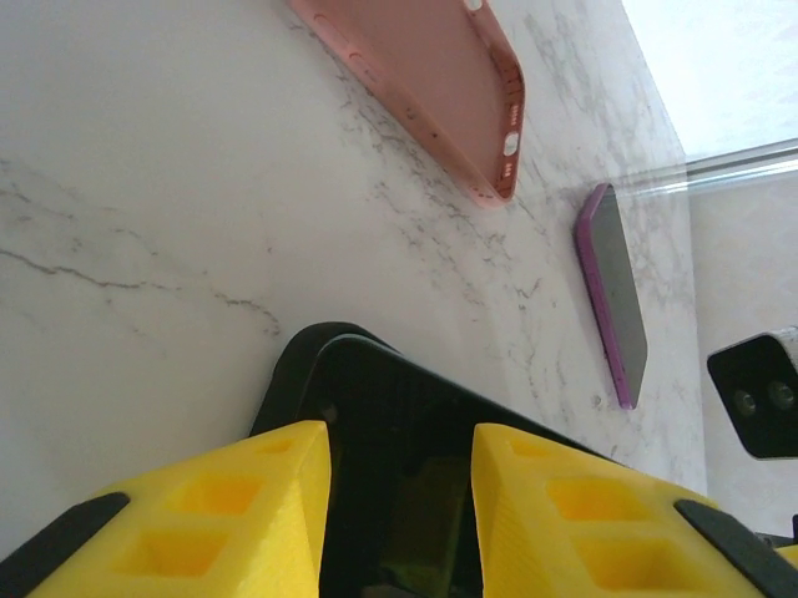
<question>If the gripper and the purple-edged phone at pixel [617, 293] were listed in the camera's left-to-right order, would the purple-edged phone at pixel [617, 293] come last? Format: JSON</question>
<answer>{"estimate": "yes"}</answer>
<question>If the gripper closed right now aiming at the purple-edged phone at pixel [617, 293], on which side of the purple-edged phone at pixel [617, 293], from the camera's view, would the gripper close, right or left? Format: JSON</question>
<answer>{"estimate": "left"}</answer>
